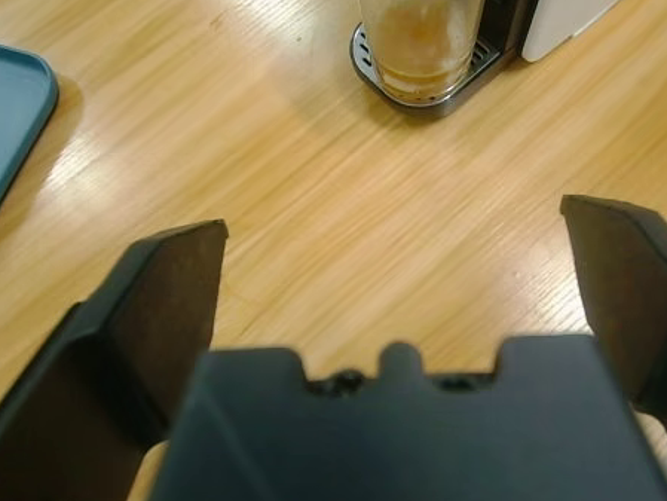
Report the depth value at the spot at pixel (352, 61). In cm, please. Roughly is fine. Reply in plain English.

Approximately 29 centimeters.

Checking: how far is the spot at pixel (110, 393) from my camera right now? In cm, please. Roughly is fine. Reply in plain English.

Somewhere near 8 centimeters.

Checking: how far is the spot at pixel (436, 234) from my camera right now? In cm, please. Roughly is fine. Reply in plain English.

That's 28 centimeters.

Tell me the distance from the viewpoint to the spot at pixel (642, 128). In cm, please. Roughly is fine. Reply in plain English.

I'd say 27 centimeters.

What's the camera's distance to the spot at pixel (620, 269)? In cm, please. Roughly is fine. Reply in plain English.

Its depth is about 9 centimeters.

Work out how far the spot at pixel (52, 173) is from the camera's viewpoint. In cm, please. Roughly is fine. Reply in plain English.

About 33 centimeters from the camera.

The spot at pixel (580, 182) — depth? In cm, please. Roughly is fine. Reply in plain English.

27 centimeters or so.

